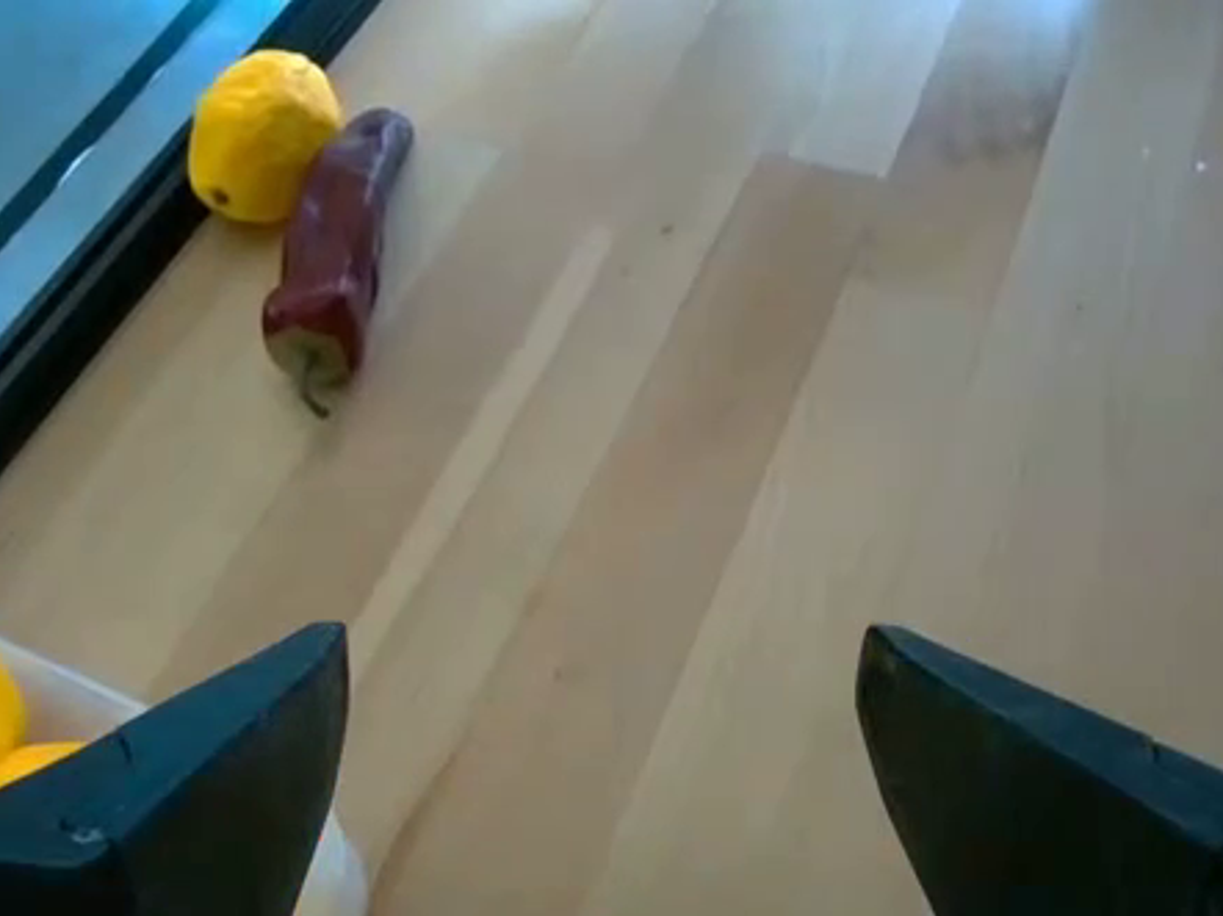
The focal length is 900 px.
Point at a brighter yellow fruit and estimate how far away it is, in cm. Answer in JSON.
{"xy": [267, 123], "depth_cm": 31.7}
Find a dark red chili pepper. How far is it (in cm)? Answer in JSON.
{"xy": [322, 300], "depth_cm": 28.6}
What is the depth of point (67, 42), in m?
1.91
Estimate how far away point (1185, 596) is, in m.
0.24
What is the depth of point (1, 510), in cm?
30.3
